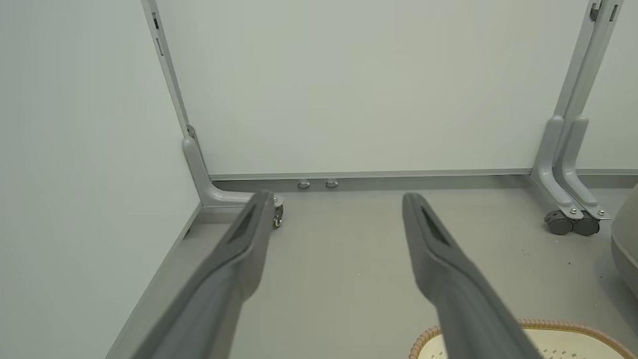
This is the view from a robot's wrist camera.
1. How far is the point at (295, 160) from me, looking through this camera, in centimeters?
Somewhere near 89.8 cm.
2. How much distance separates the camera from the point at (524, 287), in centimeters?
Depth: 64.6 cm.
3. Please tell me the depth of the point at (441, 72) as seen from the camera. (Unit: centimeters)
I'd say 75.5 cm.
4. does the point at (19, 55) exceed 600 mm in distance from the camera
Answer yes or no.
No
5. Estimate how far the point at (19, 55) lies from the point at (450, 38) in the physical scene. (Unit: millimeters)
Best guess: 753 mm.
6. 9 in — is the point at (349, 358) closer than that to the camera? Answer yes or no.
No
